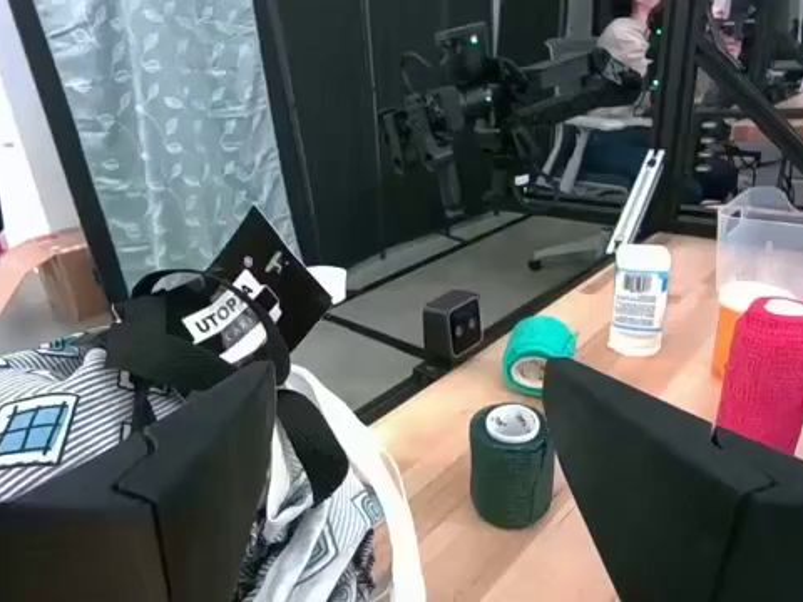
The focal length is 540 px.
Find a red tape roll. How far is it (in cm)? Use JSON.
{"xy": [780, 348], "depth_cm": 26.6}
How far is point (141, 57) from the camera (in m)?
1.98
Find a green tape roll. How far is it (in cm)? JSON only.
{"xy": [512, 454], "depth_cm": 27.7}
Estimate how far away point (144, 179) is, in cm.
210.3
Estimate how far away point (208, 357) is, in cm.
16.2
